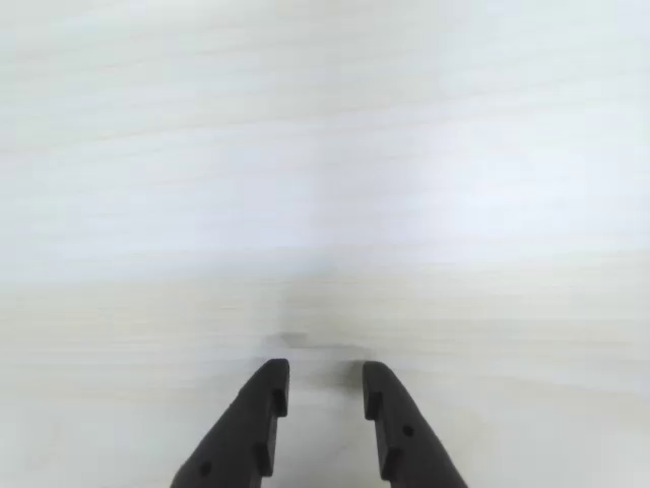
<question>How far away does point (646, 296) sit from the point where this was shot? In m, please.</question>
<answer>approx. 0.112 metres</answer>
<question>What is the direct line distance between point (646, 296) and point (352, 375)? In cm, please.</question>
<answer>approx. 9.9 centimetres</answer>
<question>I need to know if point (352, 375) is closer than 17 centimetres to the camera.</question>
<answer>yes</answer>
